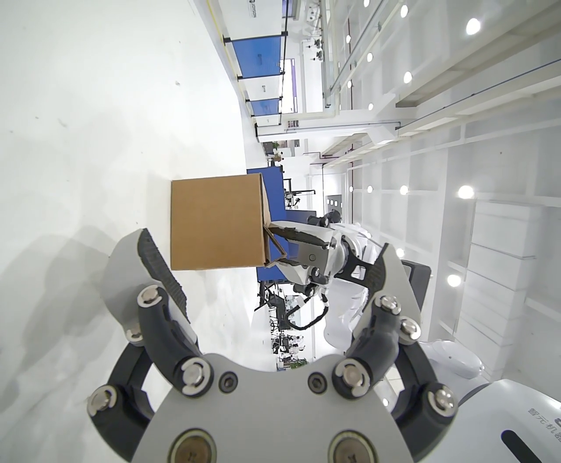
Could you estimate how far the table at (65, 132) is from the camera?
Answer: Approx. 0.09m
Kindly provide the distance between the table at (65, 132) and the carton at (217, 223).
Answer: Approx. 0.11m
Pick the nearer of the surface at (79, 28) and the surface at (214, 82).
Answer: The surface at (79, 28)
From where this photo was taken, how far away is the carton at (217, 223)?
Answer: Approx. 0.18m
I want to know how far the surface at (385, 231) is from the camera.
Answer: Approx. 6.51m
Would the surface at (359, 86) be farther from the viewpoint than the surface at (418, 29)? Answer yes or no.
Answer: Yes
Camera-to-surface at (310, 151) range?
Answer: Approx. 7.24m
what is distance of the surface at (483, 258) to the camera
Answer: Approx. 4.36m
